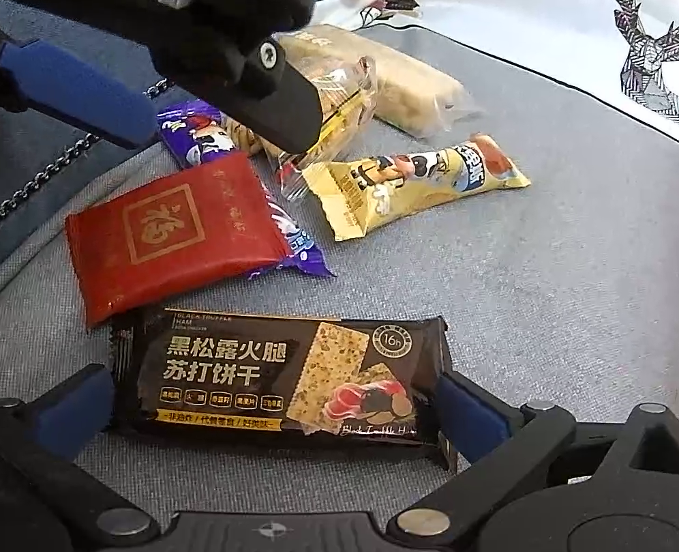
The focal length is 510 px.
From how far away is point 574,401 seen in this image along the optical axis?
0.18 meters

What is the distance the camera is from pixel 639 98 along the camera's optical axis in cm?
34.1

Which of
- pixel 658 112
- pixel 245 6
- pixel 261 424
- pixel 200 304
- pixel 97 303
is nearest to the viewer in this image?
pixel 245 6

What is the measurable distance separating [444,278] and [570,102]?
19.9 centimetres

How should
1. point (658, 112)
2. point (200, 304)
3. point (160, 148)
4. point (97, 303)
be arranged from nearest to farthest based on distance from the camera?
point (97, 303) < point (200, 304) < point (160, 148) < point (658, 112)

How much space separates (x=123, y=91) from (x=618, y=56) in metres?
0.42

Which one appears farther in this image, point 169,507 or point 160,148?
point 160,148

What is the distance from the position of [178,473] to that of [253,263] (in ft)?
0.26

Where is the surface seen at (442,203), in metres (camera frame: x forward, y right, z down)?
(0.244, 0.051, -0.035)

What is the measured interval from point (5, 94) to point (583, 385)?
22.5 centimetres

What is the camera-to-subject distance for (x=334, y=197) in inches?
8.24

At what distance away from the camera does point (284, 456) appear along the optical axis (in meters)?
0.16

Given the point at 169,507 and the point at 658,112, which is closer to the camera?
the point at 169,507

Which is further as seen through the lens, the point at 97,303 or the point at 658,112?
the point at 658,112

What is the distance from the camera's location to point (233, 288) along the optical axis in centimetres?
20.2

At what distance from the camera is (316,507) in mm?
149

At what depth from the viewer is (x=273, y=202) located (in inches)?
7.90

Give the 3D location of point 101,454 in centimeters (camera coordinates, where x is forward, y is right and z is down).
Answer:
(15.1, -7.8, 6.1)

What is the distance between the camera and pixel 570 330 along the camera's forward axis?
201 millimetres

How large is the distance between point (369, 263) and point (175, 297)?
82 mm

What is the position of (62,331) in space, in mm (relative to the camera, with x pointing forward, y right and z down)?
(176, -106, 22)

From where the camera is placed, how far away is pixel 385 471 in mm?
159

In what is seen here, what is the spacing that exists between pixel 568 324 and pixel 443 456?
8.7 cm
